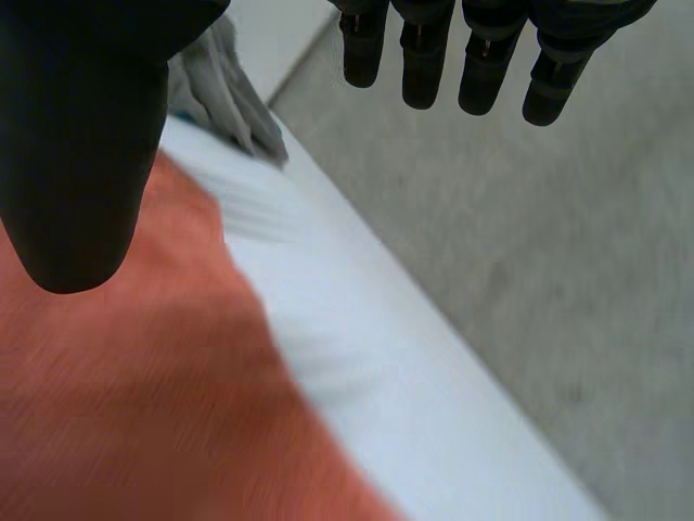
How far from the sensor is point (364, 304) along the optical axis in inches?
18.85

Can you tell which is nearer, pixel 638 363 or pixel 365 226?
pixel 638 363

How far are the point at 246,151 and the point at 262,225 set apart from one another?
0.169 m

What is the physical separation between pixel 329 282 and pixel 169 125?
0.245 metres

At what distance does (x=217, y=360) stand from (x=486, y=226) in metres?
0.507

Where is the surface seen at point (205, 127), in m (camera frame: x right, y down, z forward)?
(-0.168, -0.158, 0.519)

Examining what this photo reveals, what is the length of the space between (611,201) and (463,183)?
0.671 feet

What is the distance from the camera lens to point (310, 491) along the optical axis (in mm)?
231

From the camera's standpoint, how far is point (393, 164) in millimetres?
749

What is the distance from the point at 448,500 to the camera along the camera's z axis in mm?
312

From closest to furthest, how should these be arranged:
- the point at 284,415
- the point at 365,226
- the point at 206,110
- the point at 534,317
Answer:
the point at 284,415 → the point at 206,110 → the point at 534,317 → the point at 365,226

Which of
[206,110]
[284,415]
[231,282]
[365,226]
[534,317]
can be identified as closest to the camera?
[284,415]

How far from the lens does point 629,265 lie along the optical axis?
546mm

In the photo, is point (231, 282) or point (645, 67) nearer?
point (231, 282)

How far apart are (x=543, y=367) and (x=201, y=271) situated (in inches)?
19.49

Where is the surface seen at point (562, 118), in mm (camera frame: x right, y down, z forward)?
(314, -198, 608)

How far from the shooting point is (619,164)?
0.564 m

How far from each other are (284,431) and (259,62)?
82.8 cm

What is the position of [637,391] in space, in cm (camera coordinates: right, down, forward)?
(36.7, 16.8, 52.8)

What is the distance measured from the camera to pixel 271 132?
60.9 centimetres

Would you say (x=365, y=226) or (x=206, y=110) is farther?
(x=365, y=226)

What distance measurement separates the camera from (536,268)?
0.606 metres

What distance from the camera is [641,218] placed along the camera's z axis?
54.4 centimetres
